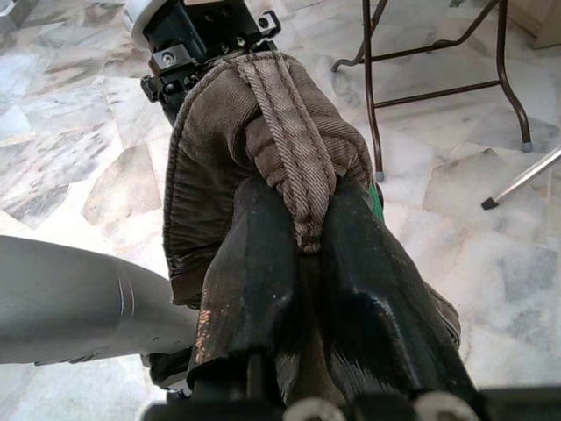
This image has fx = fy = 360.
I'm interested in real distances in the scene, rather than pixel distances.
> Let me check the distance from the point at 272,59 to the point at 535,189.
It's about 1118 millimeters.
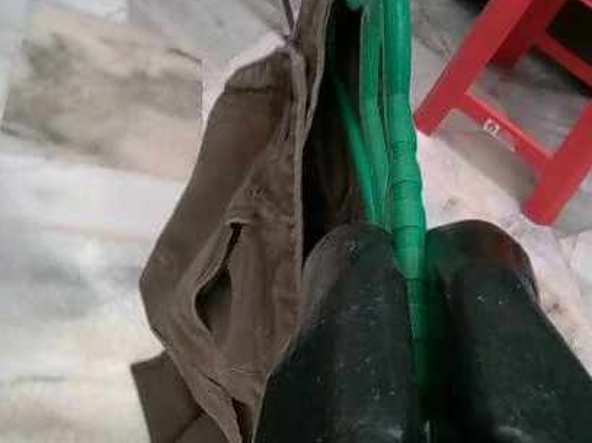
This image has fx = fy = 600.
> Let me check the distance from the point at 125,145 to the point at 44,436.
It's about 451 millimeters.
